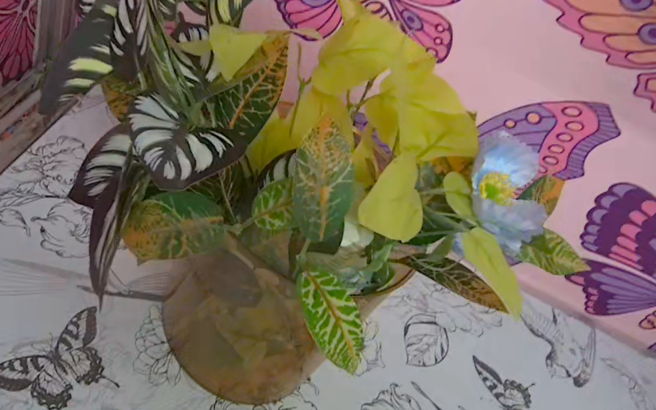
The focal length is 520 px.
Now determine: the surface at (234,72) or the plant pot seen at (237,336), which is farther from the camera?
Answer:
the plant pot seen at (237,336)
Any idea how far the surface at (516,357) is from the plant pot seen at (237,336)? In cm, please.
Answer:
about 34.3 cm
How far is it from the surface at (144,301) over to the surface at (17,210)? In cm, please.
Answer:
about 13.5 cm
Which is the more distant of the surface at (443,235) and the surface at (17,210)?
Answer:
the surface at (17,210)
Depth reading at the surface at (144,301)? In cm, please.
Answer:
about 43.4 cm
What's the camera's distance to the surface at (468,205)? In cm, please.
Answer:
about 30.8 cm
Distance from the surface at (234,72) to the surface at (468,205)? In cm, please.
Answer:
about 14.8 cm
